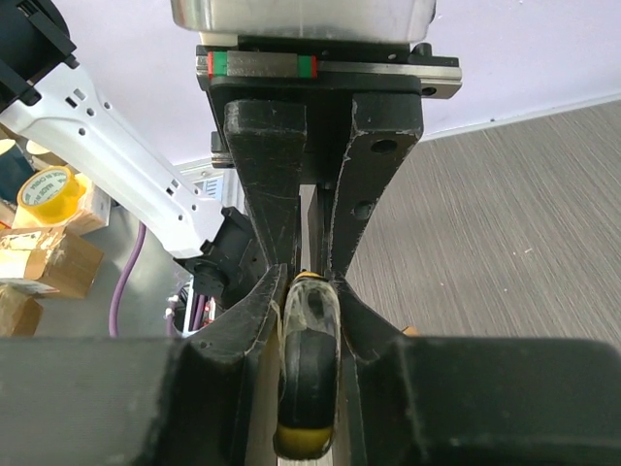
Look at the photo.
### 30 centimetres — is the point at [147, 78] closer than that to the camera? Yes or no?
no

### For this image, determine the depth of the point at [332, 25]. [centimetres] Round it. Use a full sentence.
From the lens, the point at [332, 25] is about 10 centimetres away.

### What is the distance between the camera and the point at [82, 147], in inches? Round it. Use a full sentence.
From the viewpoint of this photo, the point at [82, 147] is 12 inches away.

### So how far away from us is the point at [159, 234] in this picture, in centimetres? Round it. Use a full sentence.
Relative to the camera, the point at [159, 234] sits at a depth of 38 centimetres.

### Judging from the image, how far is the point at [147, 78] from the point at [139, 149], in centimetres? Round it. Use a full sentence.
The segment joining the point at [147, 78] and the point at [139, 149] has a length of 33 centimetres.

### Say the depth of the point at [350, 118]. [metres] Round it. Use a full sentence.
Looking through the camera, the point at [350, 118] is about 0.12 metres away.

